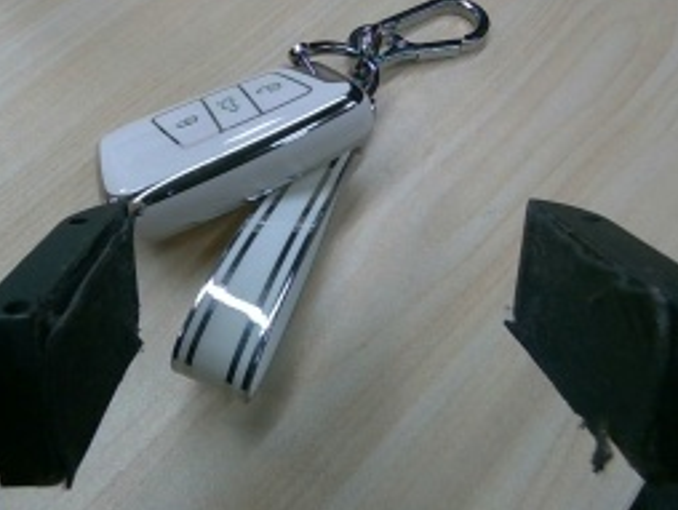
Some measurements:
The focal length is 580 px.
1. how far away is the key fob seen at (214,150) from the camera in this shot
That's 12.9 centimeters.
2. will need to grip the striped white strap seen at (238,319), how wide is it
1.7 centimeters wide.
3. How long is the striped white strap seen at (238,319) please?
Roughly 4.9 centimeters at its longest.
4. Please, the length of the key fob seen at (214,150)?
6.3 centimeters end to end.
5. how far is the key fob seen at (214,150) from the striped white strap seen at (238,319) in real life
Approximately 3.7 centimeters.
